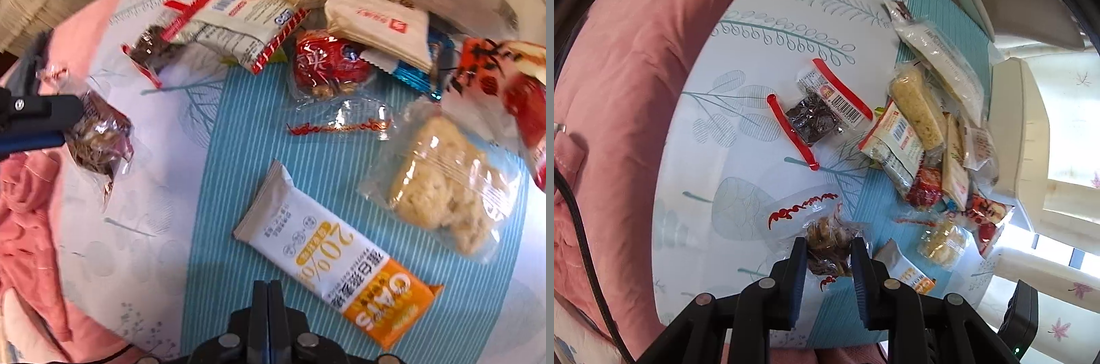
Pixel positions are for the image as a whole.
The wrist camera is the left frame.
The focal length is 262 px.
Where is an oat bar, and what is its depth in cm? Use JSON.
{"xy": [343, 267], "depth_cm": 12.4}
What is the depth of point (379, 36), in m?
0.096
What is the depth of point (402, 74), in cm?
10.8
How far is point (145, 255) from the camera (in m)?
0.184
